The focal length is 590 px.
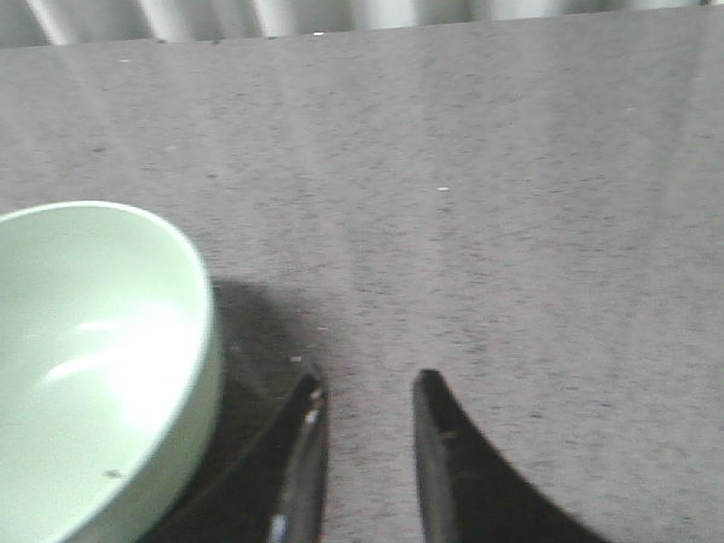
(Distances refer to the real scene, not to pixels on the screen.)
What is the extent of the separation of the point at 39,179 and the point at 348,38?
32.0 centimetres

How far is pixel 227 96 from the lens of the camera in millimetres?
559

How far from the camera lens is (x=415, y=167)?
447 mm

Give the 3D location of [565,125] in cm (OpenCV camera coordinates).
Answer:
(15.6, -11.2, 45.2)

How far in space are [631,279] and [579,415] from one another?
9.7cm

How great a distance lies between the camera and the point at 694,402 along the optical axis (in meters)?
0.295

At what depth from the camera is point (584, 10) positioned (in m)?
0.564

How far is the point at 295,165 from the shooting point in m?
0.472

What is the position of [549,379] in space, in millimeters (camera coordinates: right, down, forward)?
(99, 57, 315)

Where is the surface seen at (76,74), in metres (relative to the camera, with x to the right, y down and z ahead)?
(-0.307, -0.212, 0.636)

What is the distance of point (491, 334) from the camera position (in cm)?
33.9

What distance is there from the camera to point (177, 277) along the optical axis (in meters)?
0.302

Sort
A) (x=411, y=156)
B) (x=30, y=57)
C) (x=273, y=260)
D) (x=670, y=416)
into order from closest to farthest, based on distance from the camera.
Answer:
(x=670, y=416), (x=273, y=260), (x=411, y=156), (x=30, y=57)

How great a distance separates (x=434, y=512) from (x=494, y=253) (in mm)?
297

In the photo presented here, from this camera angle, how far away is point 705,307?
32.9 centimetres

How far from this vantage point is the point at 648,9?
0.543 m

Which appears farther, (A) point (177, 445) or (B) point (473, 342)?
(B) point (473, 342)

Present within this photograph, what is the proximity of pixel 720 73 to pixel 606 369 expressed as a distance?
0.981ft

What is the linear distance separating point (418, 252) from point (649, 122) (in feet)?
0.676

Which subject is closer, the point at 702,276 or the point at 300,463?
the point at 300,463

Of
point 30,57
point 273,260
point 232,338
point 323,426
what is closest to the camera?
point 323,426

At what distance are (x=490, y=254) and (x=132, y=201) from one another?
0.285m

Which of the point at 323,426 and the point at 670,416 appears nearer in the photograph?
the point at 323,426
